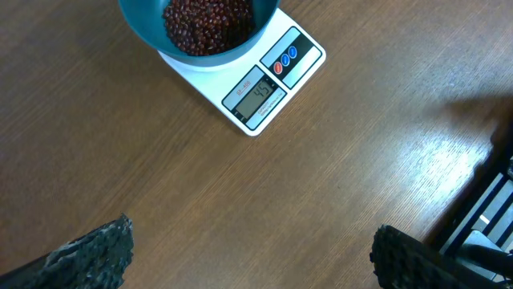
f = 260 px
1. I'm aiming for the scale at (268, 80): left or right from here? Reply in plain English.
Right.
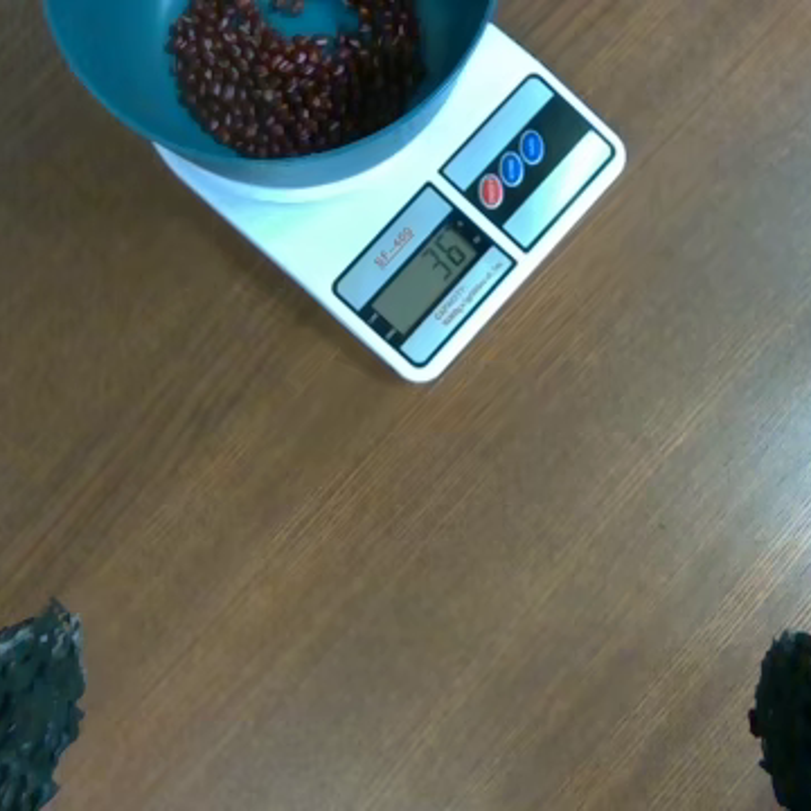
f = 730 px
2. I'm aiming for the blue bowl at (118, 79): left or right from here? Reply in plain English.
Left.
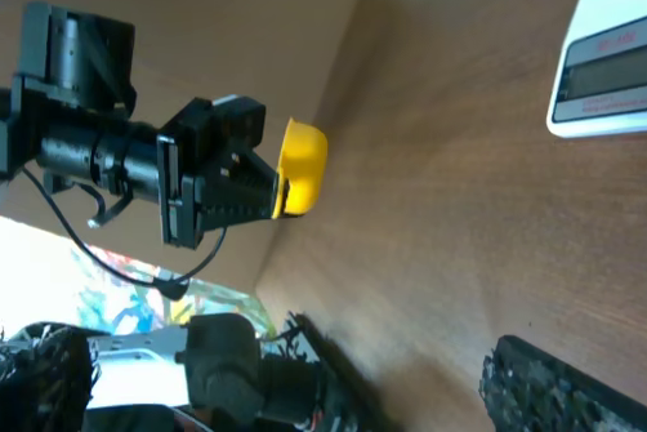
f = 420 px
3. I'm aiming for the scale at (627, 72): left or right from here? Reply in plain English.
Right.
